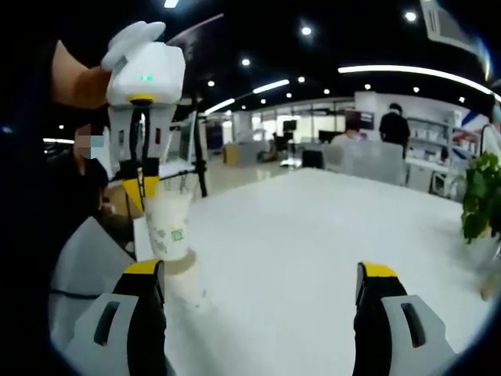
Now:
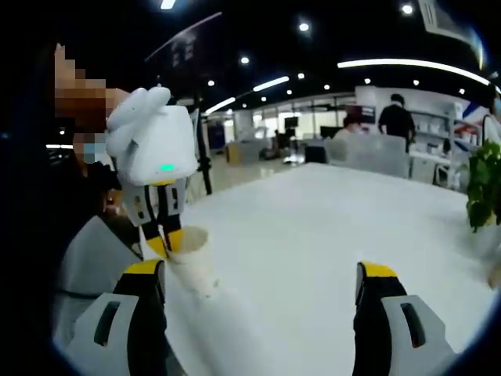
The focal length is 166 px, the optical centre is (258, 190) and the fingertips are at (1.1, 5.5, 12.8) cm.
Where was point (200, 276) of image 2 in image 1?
[189, 287]
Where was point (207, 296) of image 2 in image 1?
[197, 305]
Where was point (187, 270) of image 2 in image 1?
[176, 280]
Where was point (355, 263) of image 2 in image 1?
[355, 264]
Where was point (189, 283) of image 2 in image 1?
[177, 293]
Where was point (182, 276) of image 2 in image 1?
[170, 284]
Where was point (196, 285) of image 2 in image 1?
[185, 295]
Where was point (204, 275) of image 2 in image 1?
[194, 284]
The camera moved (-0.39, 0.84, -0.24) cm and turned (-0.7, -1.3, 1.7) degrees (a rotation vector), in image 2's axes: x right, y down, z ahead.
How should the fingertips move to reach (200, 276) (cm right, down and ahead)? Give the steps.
In image 1: (189, 287)
Lens distortion: too large to triangulate
Depth ≈ 20.7 cm
Right of the camera ≈ -8.4 cm
Down from the camera ≈ 12.6 cm
From the fingertips = (right, down, depth) - fingertips = (-8.4, 12.6, 20.7) - (1.1, 5.5, 12.8) = (-9.5, 7.1, 7.9) cm
Would closing now pinch that exact spot? no
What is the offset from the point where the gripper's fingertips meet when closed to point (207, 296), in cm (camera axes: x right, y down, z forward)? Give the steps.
In image 1: (197, 305)
Lens distortion: too large to triangulate
Depth ≈ 23.5 cm
Right of the camera ≈ -8.8 cm
Down from the camera ≈ 18.4 cm
From the fingertips = (right, down, depth) - fingertips = (-8.8, 18.4, 23.5) - (1.1, 5.5, 12.8) = (-9.9, 12.9, 10.7) cm
Would closing now pinch that exact spot? no
